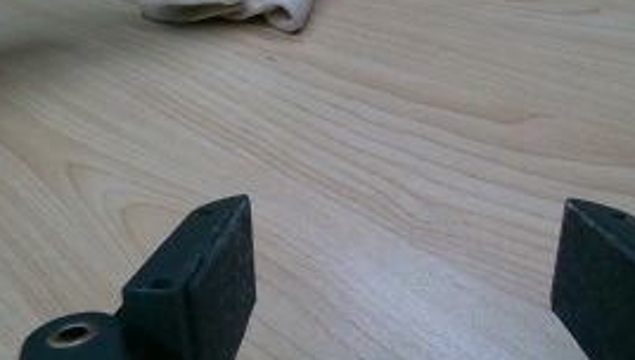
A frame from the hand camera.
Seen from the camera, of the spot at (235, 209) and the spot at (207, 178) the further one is the spot at (207, 178).
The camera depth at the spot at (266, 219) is 0.18 m.
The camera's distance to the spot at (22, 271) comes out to 0.19 m.
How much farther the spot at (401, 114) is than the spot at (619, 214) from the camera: 0.13 m.
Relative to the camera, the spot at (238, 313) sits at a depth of 0.09 m.
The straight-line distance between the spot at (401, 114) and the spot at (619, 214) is 0.13 m.
